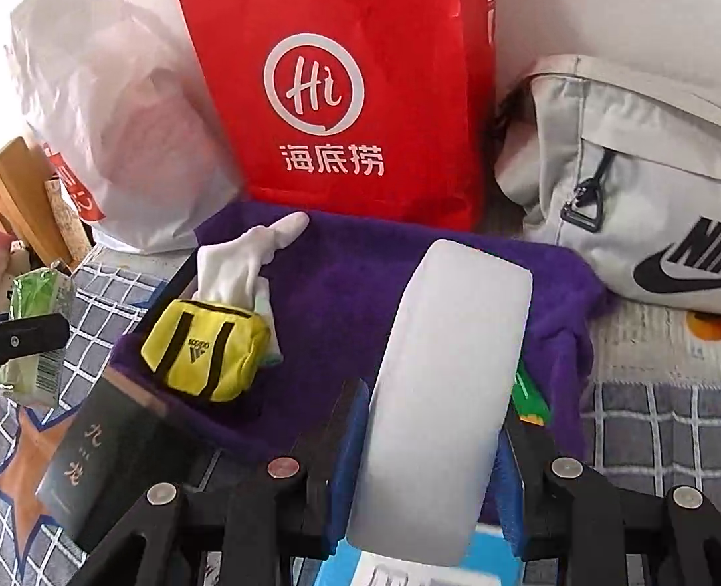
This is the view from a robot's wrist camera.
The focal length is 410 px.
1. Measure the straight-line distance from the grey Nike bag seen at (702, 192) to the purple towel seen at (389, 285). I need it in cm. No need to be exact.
25 cm
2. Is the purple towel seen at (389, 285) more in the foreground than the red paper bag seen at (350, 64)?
No
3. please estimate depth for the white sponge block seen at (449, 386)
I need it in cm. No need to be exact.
10 cm
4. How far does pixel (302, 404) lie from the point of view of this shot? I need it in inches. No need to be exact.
11 in
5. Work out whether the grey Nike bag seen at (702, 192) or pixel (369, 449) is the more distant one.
The grey Nike bag seen at (702, 192)
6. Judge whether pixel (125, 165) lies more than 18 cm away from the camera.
Yes
